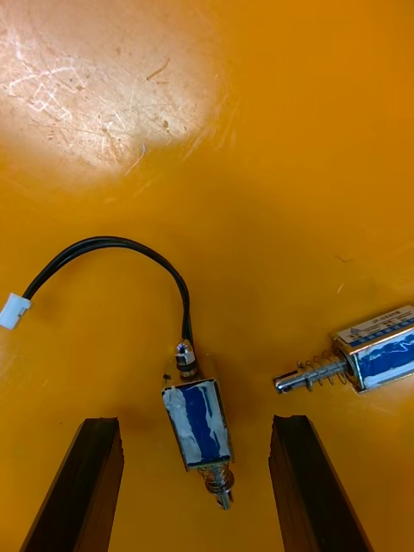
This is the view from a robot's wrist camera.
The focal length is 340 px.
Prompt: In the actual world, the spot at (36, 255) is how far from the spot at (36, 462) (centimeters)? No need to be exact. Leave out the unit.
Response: 7

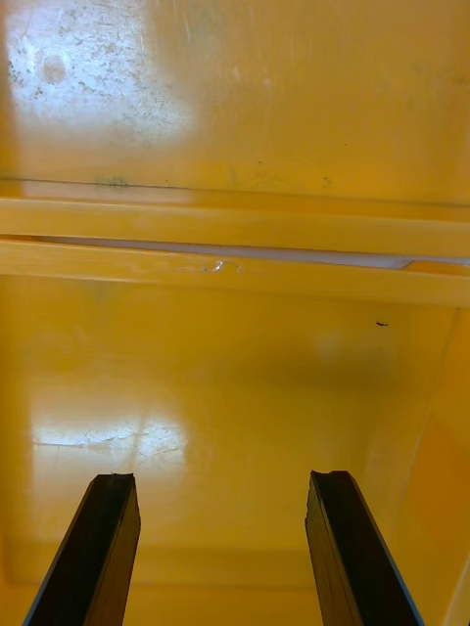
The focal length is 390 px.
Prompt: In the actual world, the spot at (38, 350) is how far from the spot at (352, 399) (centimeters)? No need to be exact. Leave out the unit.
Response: 21

